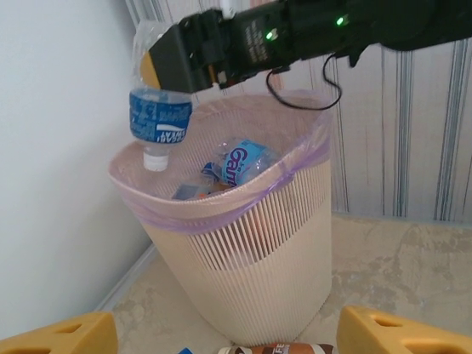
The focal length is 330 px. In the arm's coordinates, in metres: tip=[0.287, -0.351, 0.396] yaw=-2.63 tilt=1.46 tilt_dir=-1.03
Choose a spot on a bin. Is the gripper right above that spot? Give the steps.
Bin: at (249, 281)
Where the gripper would land: below the picture
Offset right in the picture ≈ -0.024 m
Offset up in the picture ≈ 0.210 m
Picture right, in the arm's axes = (cos(yaw), sin(yaw)) = (cos(-2.63), sin(-2.63)) = (-0.872, -0.490)
Picture up, in the arm's axes = (-sin(yaw), cos(yaw)) = (0.490, -0.872)
Move = offset right × picture right + offset up × picture up = -0.024 × (-0.872, -0.490) + 0.210 × (0.490, -0.872) = (0.124, -0.171) m
Goal = tip + move = (0.287, -0.351) + (0.124, -0.171) = (0.411, -0.522) m
Distance to move = √(0.124² + (-0.171)²) = 0.211 m
Lined up (within 0.02 m)? 0.211 ≥ 0.02, so no
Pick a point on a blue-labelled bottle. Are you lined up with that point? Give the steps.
Blue-labelled bottle: at (159, 115)
Where the gripper would land: below the picture
Offset right in the picture ≈ -0.075 m
Offset up in the picture ≈ 0.287 m
Picture right, in the arm's axes = (cos(yaw), sin(yaw)) = (cos(-2.63), sin(-2.63)) = (-0.872, -0.490)
Picture up, in the arm's axes = (-sin(yaw), cos(yaw)) = (0.490, -0.872)
Move = offset right × picture right + offset up × picture up = -0.075 × (-0.872, -0.490) + 0.287 × (0.490, -0.872) = (0.206, -0.214) m
Goal = tip + move = (0.287, -0.351) + (0.206, -0.214) = (0.493, -0.565) m
Distance to move = √(0.206² + (-0.214)²) = 0.297 m
Lined up (within 0.02 m)? 0.297 ≥ 0.02, so no
